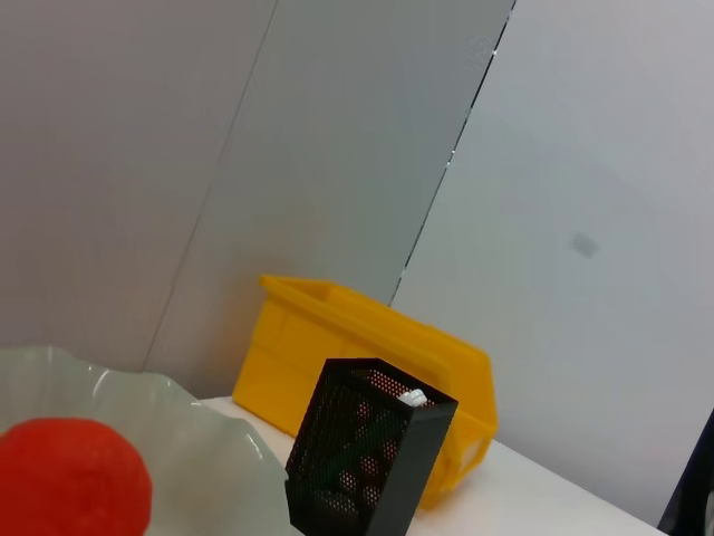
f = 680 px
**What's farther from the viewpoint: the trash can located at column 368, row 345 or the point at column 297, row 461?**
Between the point at column 297, row 461 and the trash can located at column 368, row 345, the one that lies farther from the camera is the trash can located at column 368, row 345.

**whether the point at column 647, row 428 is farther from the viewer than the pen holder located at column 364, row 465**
yes

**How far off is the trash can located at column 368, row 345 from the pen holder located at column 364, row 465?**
The pen holder located at column 364, row 465 and the trash can located at column 368, row 345 sit about 5.5 inches from each other.

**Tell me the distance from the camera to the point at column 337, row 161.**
In this image, the depth of the point at column 337, row 161 is roughly 27.1 inches.

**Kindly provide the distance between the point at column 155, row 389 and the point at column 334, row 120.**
Measured point to point, the point at column 155, row 389 and the point at column 334, row 120 are 13.0 inches apart.

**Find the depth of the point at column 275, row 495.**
The z-distance from the camera to the point at column 275, row 495 is 14.0 inches.

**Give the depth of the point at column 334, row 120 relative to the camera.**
From where the picture was taken, the point at column 334, row 120 is about 26.0 inches away.

